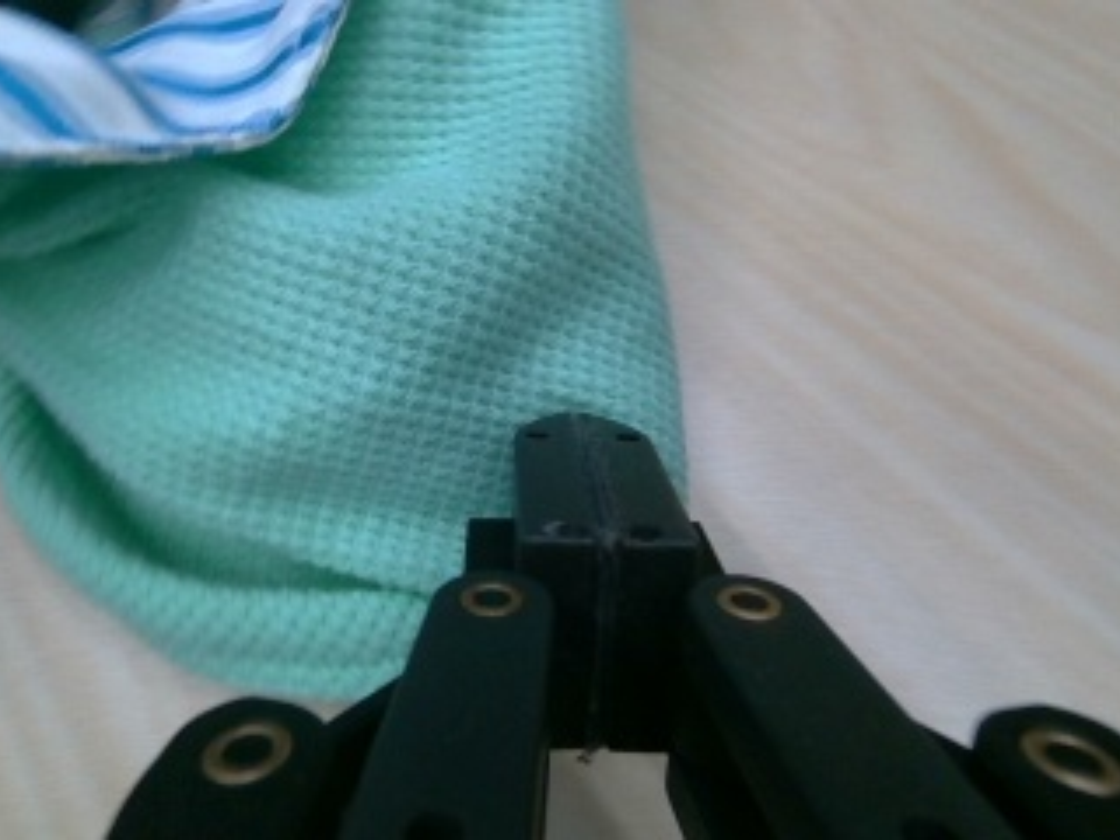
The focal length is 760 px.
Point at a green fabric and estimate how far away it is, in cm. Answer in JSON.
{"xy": [292, 316], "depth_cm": 8.5}
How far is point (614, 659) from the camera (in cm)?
7.4
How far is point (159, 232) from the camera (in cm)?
8.8
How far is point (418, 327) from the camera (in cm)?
8.6
